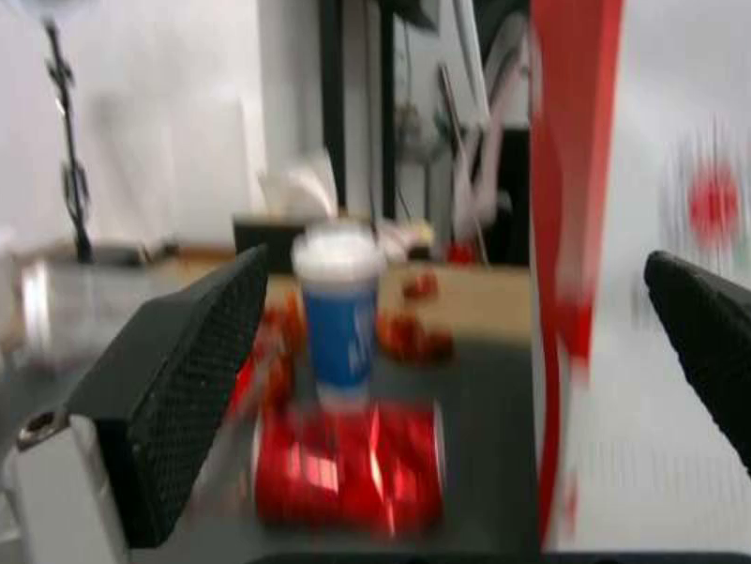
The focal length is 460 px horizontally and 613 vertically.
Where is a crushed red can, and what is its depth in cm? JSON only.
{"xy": [364, 467], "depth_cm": 32.2}
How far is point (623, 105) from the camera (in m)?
0.197
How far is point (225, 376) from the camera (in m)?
0.099
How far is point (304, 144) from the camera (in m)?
1.033
